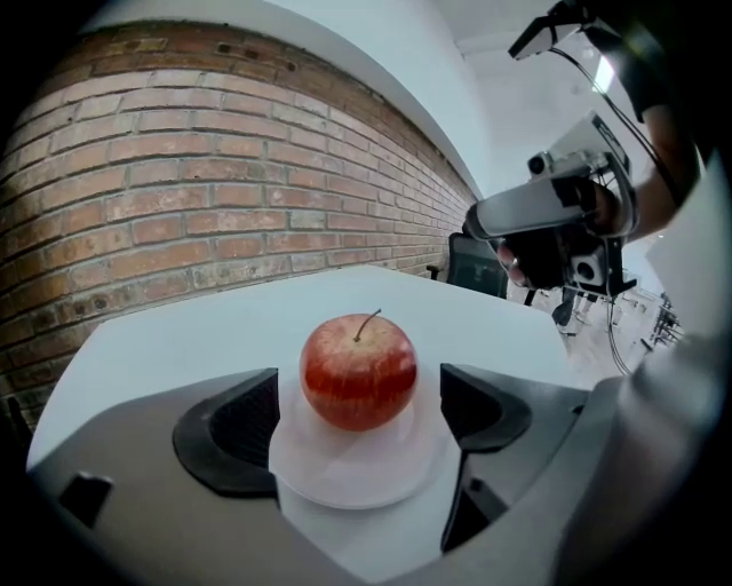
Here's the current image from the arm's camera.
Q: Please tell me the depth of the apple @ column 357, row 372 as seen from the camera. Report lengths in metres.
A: 0.08 metres
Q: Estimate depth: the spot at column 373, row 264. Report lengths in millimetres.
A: 695 millimetres
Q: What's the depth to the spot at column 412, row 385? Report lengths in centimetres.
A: 9 centimetres
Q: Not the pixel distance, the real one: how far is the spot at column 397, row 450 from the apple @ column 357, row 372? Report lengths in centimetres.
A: 7 centimetres
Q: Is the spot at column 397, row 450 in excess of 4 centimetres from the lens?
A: Yep
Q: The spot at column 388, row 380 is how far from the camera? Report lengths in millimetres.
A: 79 millimetres
